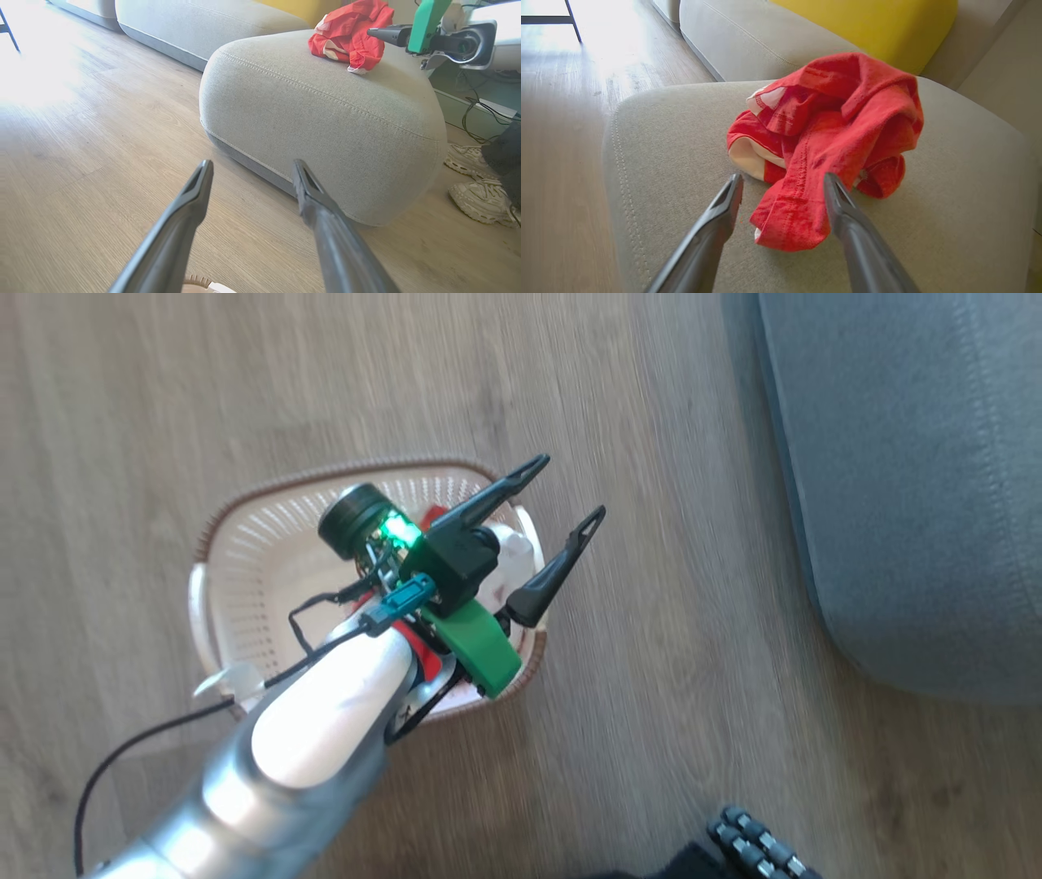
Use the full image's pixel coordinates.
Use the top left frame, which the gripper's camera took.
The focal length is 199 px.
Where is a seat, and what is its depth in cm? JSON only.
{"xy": [317, 113], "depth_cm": 38.3}
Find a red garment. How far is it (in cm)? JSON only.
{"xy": [350, 37], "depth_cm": 42.3}
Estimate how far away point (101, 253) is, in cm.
39.4
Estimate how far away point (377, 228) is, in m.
0.565
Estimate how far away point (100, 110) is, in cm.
72.3
